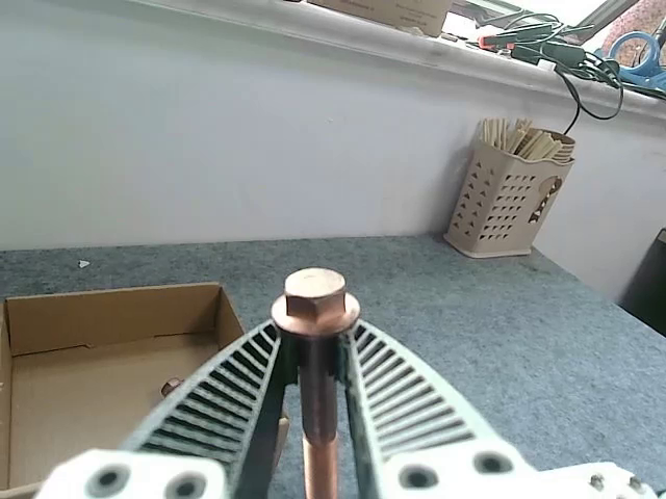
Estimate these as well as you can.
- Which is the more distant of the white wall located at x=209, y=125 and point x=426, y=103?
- point x=426, y=103
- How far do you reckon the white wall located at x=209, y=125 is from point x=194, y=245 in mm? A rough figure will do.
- around 139 mm
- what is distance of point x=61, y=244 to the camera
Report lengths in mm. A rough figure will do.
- around 469 mm
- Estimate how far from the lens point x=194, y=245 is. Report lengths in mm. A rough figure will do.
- around 533 mm
